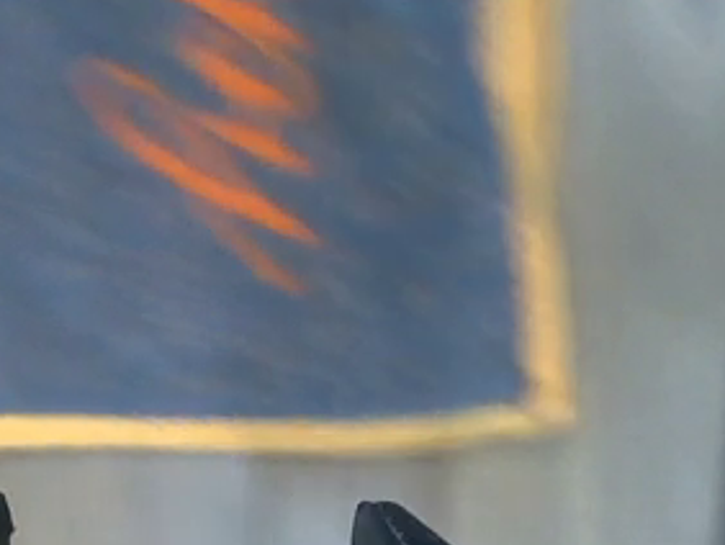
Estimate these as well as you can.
estimated depth of the spot at pixel (600, 278):
8.6 inches
the spot at pixel (34, 24) camera distance:
9.1 inches
camera range to the spot at pixel (14, 474):
9.4 inches
Euclidean distance the spot at pixel (340, 402) to the spot at pixel (705, 42):
4.1 inches
measured depth of the spot at pixel (137, 62):
9.1 inches
the spot at pixel (667, 137) ↔ the spot at pixel (137, 62) distance:
4.5 inches
